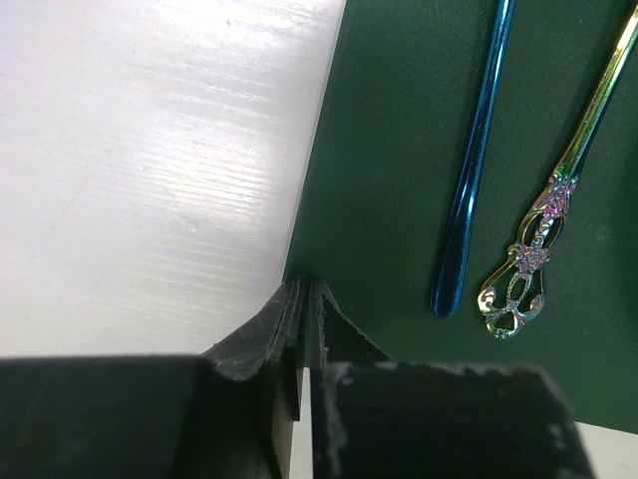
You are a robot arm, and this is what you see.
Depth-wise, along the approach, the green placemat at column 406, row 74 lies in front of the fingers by 3.4 cm.
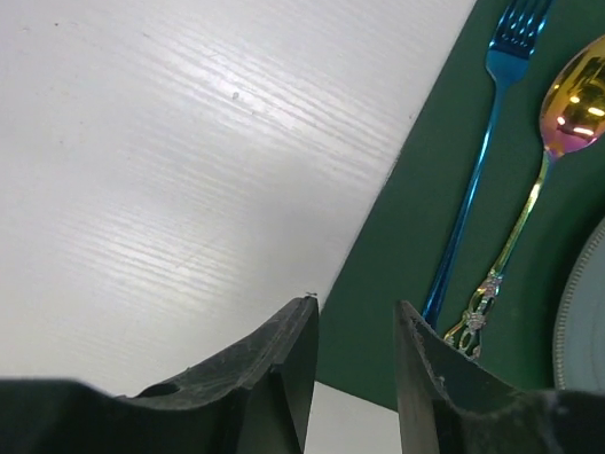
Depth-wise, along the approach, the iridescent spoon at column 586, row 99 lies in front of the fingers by 12.8 cm.
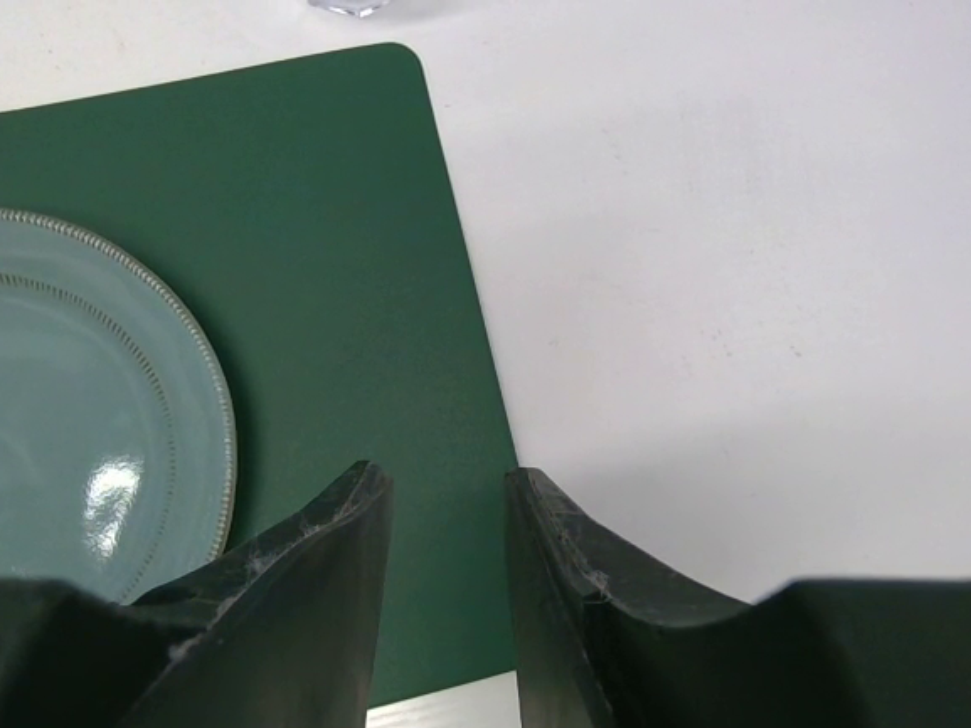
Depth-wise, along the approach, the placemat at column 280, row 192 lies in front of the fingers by 18.7 cm.
